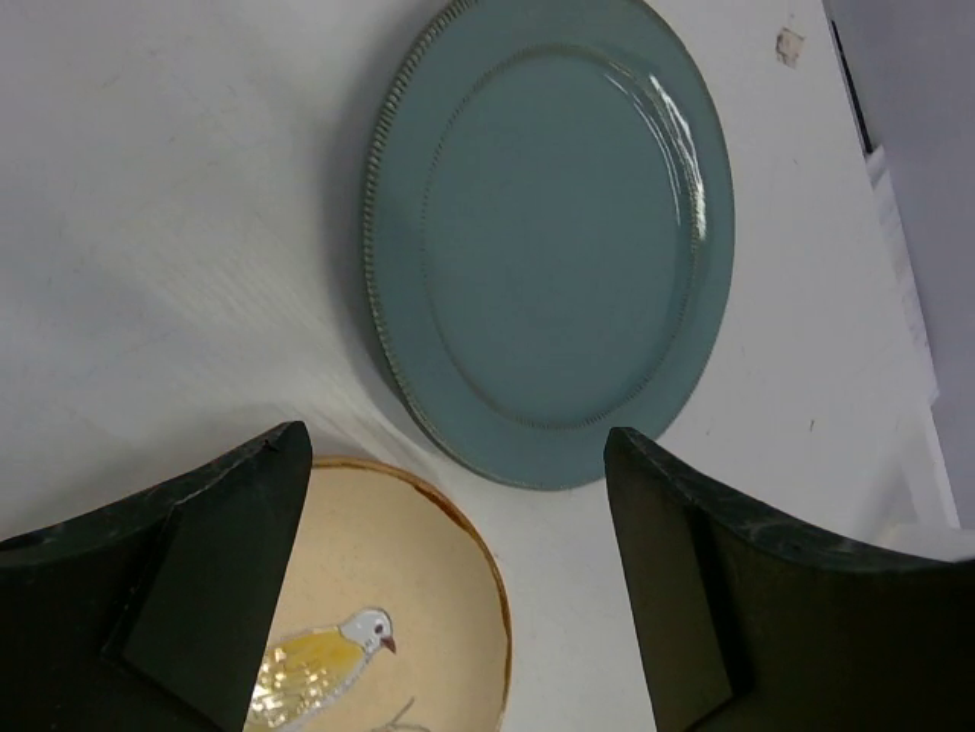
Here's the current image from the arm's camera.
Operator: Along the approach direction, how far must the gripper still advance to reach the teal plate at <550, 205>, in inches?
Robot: 5.6 inches
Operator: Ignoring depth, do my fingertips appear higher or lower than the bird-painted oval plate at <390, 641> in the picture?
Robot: higher
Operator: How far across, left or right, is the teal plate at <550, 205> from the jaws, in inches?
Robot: 1.5 inches to the right
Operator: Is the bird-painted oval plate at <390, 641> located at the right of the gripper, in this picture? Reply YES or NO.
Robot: NO
